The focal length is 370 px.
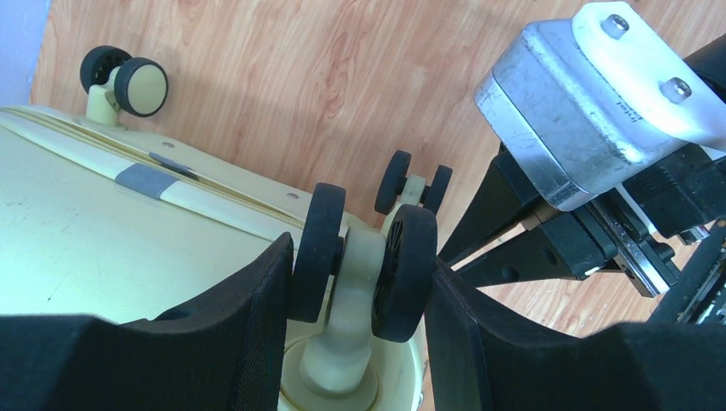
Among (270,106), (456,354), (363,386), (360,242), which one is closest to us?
(456,354)

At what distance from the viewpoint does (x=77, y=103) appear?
41.7cm

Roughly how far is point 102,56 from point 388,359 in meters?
0.37

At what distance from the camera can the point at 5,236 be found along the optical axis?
188 mm

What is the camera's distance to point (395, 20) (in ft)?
1.13

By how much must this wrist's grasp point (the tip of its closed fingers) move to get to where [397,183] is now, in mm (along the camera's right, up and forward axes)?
(22, 38, 134)

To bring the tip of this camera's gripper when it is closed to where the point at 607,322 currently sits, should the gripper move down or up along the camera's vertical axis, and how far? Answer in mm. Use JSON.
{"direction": "down", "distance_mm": 90}

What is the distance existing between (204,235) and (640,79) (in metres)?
0.20

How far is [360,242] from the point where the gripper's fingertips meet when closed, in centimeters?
1.9

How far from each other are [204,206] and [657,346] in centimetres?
22.4

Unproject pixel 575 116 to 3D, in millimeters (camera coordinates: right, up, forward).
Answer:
(47, 21, 83)

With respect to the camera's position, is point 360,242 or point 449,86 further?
point 449,86

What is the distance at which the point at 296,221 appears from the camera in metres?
0.23

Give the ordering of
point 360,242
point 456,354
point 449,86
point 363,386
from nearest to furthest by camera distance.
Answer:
point 456,354, point 360,242, point 363,386, point 449,86

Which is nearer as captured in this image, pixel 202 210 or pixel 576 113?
pixel 576 113

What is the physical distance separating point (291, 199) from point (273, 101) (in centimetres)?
14.9

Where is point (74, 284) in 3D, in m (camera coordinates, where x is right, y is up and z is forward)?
(-0.144, -0.037, 0.179)

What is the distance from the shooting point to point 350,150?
0.37 m

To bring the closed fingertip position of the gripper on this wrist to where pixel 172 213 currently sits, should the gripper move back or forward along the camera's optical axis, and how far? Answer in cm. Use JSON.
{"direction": "forward", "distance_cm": 6.7}

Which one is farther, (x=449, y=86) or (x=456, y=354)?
(x=449, y=86)

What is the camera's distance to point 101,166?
234 millimetres

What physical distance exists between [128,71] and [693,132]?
1.298 ft

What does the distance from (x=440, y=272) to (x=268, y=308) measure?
2.14 inches

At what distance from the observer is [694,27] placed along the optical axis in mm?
305

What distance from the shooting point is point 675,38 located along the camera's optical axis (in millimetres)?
308

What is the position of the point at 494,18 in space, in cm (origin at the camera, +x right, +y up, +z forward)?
(11.2, 17.2, 33.0)

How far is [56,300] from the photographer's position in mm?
172
